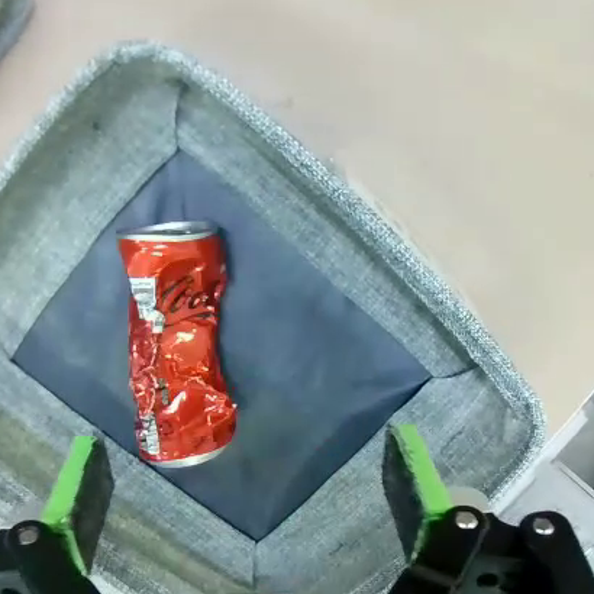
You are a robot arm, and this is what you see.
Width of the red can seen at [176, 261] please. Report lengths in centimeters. 4 cm wide.
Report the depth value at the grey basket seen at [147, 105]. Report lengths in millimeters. 252 mm, roughly.
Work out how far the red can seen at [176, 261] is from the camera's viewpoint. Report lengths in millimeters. 242 mm.
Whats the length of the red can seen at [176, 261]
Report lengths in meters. Roughly 0.13 m at its longest.
